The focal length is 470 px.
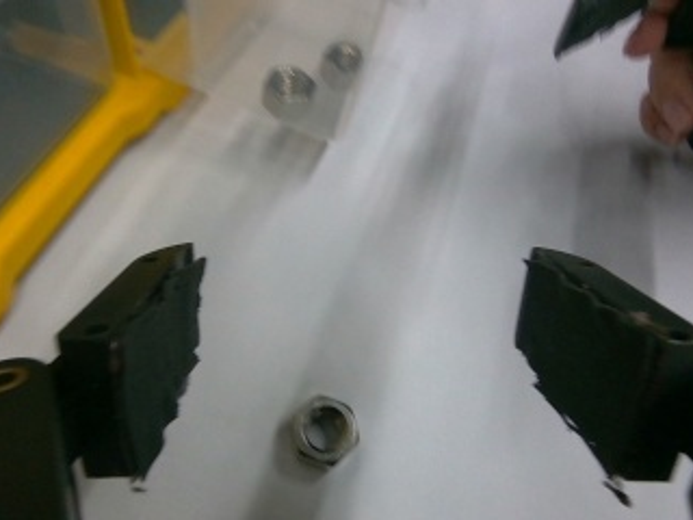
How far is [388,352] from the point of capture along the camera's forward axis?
184 millimetres

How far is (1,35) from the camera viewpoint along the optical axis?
0.437ft

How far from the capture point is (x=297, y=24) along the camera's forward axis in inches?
6.47

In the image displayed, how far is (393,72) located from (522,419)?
0.197 metres

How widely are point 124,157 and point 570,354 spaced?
0.197 m

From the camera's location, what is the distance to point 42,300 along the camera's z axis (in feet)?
0.550

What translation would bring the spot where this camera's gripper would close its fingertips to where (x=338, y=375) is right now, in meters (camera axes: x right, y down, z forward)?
(-0.005, 0.036, 0.062)

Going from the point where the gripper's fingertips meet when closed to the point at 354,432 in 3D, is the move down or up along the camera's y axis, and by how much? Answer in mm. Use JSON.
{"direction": "down", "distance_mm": 49}

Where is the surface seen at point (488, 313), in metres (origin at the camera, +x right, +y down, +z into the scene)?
(0.059, 0.022, 0.202)

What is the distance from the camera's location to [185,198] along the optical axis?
0.203 meters

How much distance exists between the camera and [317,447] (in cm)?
15.1

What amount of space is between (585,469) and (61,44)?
0.242 meters

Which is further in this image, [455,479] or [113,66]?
[113,66]

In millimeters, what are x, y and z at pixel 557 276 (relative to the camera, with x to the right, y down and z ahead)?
(40, 3, 92)

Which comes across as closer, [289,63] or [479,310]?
[289,63]

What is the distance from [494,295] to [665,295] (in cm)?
8.5

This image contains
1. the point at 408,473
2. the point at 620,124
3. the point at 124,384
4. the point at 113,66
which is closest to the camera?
the point at 124,384

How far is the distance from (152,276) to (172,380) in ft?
0.062

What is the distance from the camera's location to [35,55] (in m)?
0.149

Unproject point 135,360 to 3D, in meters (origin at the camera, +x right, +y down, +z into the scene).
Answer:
(-0.031, 0.015, 0.067)

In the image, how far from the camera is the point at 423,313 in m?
0.196

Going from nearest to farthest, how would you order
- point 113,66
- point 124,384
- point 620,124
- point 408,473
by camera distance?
point 124,384 < point 408,473 < point 113,66 < point 620,124

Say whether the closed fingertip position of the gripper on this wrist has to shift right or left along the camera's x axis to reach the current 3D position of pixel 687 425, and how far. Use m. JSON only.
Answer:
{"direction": "right", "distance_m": 0.049}

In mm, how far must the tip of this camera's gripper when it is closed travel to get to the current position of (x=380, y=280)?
87

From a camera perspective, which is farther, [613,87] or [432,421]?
[613,87]

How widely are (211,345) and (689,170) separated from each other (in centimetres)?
27.5

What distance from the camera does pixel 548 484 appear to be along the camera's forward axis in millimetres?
170
